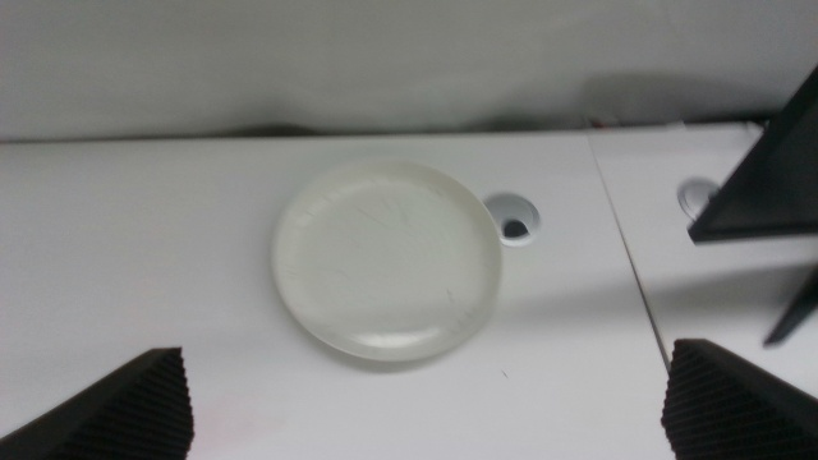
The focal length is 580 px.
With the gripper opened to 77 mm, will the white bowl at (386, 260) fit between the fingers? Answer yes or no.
No.

